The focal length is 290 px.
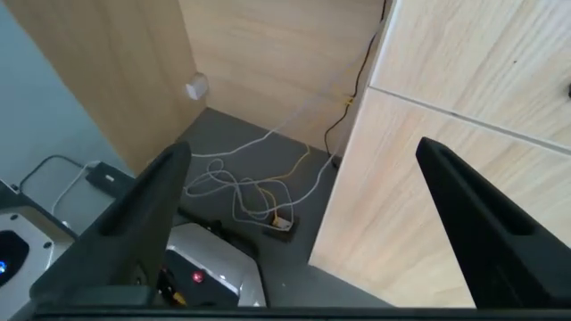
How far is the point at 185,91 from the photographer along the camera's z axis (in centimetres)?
127.2

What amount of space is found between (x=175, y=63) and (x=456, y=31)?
110.8cm

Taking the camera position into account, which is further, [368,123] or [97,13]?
[97,13]

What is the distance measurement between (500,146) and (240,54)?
37.96 inches

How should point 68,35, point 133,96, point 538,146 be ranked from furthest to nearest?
1. point 133,96
2. point 68,35
3. point 538,146

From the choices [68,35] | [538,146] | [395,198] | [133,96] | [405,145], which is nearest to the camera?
[538,146]

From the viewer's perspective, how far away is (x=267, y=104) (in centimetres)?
126.6

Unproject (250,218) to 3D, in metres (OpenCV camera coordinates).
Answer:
(-0.137, 0.227, 1.174)

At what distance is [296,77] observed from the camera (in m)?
1.07

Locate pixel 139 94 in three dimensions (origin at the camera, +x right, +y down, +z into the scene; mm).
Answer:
(-523, -247, 1054)

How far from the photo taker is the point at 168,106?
3.995 feet

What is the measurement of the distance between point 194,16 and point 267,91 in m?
0.38

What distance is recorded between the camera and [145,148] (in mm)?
1196

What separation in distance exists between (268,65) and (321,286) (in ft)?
2.72

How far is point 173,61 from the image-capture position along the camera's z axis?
1140 mm

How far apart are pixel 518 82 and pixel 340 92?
0.79 m

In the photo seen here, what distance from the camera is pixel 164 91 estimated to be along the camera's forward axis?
1.16 meters

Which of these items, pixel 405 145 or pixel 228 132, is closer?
pixel 405 145

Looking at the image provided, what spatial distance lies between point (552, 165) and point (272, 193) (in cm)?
97.9

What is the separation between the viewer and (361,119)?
38.8 centimetres

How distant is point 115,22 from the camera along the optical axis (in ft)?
2.83

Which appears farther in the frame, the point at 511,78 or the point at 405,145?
the point at 405,145

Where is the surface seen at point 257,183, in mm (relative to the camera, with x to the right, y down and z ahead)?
(-115, 90, 1250)
